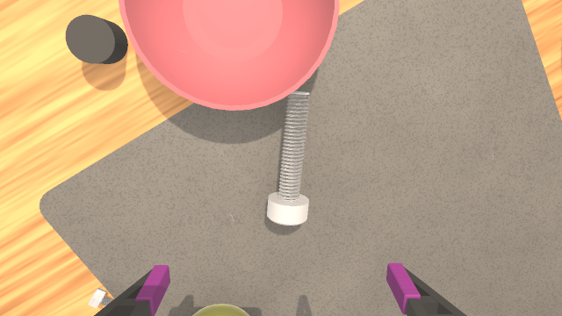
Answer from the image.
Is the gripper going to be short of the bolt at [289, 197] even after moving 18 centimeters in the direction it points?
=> No
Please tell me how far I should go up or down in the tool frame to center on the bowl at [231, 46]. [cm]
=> 8.2 up
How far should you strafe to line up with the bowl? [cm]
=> 3.2 left
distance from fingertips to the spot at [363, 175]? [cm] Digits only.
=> 16.8
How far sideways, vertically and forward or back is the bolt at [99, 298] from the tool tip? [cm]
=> 13.6 left, then 10.1 down, then 11.7 forward
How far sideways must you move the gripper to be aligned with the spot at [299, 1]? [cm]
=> 1.5 right
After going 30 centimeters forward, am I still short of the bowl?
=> No
